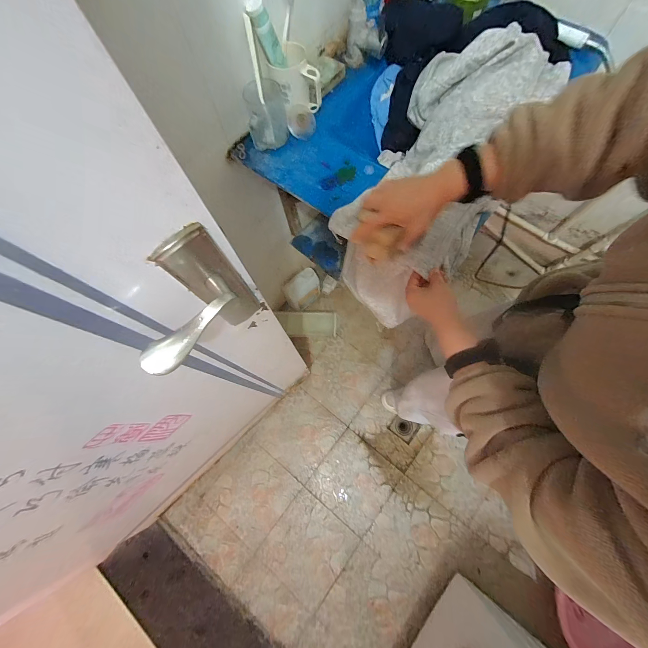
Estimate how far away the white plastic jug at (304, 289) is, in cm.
127.0
